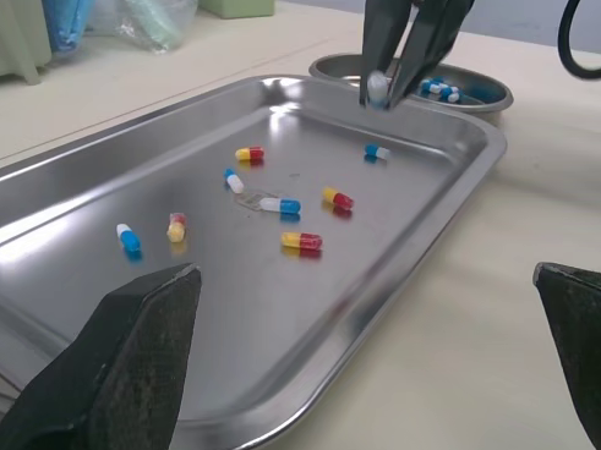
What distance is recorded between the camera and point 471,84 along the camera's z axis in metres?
0.430

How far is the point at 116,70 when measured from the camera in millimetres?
480

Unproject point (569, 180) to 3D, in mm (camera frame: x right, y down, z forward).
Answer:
(180, -30, 309)

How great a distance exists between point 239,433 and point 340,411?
0.137ft

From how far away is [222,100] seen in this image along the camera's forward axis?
365mm

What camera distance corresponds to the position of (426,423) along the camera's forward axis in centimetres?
15.7

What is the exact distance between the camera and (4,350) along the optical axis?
6.12 inches

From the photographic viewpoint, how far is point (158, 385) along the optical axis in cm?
7.7

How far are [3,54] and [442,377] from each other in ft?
1.444

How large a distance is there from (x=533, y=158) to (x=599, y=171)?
0.045 metres

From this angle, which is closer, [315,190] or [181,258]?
[181,258]

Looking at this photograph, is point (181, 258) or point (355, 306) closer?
point (355, 306)

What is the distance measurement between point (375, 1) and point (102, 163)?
0.184m

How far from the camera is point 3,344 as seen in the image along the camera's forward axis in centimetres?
15.9

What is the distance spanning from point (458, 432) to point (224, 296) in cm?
10.9

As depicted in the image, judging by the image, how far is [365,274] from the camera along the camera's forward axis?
8.80 inches

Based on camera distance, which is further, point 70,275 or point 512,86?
point 512,86

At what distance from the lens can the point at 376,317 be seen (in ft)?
0.569

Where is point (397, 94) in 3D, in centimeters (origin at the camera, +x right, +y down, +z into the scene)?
(4.2, -5.6, 20.5)

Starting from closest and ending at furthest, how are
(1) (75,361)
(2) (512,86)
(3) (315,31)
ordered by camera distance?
(1) (75,361)
(2) (512,86)
(3) (315,31)

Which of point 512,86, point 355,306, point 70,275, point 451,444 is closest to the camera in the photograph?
point 451,444

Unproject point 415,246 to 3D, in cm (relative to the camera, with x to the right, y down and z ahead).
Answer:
(5.1, 1.0, 21.1)
